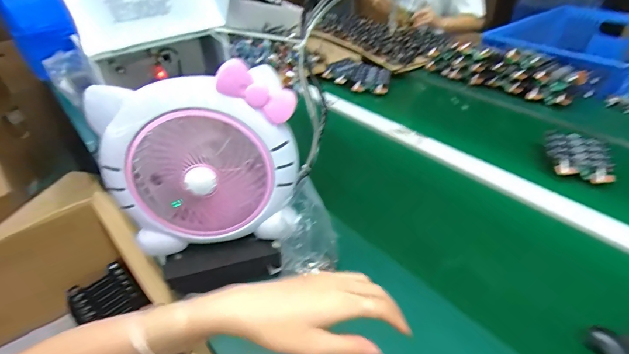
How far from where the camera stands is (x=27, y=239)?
2.265ft

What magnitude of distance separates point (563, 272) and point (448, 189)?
0.954 feet

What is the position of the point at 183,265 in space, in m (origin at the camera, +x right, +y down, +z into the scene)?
(-0.199, 0.134, 0.529)

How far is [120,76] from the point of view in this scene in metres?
0.648

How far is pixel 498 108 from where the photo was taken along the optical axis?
1100 millimetres

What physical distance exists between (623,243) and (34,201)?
1911 mm

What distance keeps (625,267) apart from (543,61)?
0.602 m

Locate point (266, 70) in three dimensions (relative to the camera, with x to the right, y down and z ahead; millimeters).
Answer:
(-58, -127, 417)

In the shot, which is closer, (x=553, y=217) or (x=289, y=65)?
(x=553, y=217)

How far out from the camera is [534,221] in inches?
30.20

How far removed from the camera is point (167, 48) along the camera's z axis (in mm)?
643

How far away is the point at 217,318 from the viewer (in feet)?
0.980

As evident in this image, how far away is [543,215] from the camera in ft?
2.490

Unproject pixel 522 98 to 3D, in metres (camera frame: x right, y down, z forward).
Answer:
(0.611, -0.231, 1.025)

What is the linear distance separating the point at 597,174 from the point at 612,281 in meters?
0.218

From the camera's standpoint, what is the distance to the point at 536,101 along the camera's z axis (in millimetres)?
1003

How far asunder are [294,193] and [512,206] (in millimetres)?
549

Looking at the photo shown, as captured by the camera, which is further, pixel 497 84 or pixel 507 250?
pixel 497 84

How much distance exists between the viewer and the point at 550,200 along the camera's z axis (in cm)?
76.7

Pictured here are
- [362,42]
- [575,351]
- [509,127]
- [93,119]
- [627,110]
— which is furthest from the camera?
[362,42]

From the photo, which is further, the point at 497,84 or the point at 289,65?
the point at 289,65

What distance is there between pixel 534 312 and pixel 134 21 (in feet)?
3.224

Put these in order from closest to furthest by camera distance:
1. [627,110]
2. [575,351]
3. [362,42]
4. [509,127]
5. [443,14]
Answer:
[575,351] → [627,110] → [509,127] → [362,42] → [443,14]
